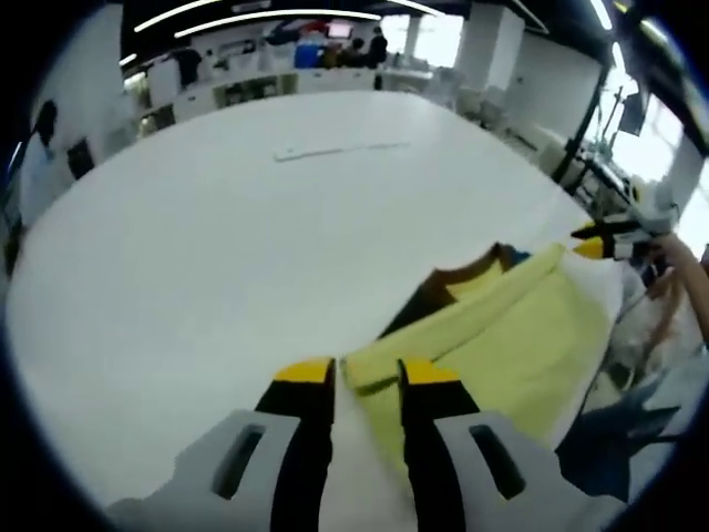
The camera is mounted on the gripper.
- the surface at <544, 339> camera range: 199 mm
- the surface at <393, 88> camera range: 2775 mm
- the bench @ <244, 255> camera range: 242 mm
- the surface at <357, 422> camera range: 152 mm
